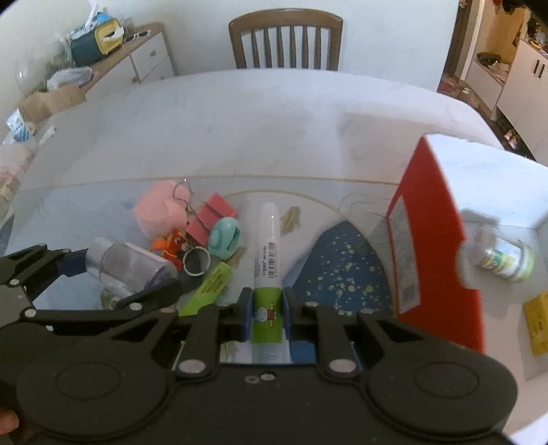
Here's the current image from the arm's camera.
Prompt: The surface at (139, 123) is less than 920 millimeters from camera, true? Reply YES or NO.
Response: YES

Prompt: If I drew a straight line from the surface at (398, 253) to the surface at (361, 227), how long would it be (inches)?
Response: Approximately 1.9 inches

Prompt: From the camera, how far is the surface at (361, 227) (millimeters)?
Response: Approximately 243 millimeters

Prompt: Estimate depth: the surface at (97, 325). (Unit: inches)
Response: Approximately 3.6 inches

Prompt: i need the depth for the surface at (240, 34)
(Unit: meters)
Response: Approximately 0.748 meters

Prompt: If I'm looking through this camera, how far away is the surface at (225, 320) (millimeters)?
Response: Approximately 95 millimeters

